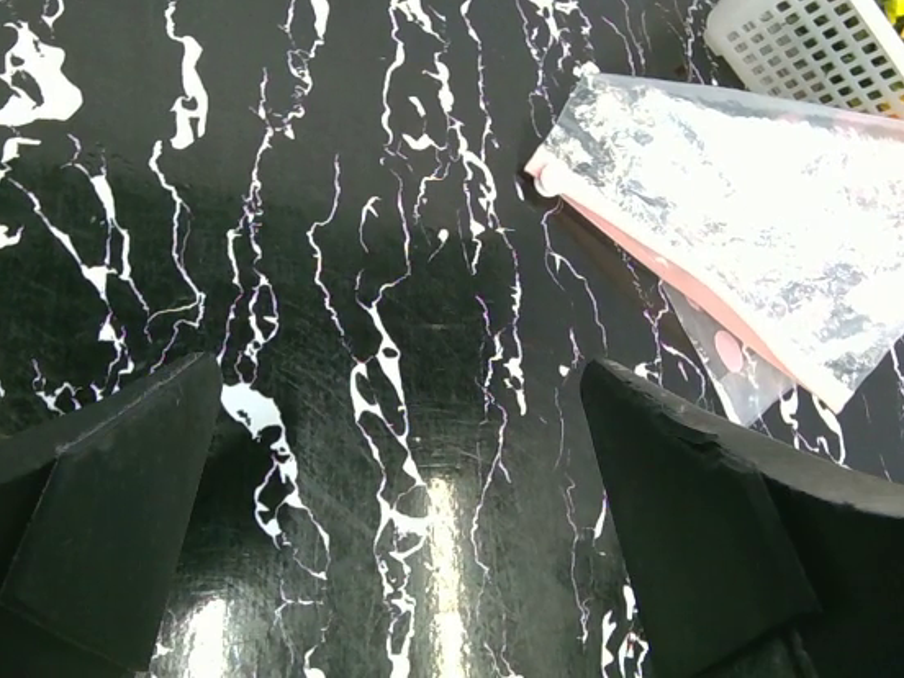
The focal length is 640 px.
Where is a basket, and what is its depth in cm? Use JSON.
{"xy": [796, 23], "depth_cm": 41.7}
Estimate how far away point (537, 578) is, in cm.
27.6
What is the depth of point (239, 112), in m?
0.267
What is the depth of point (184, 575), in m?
0.209
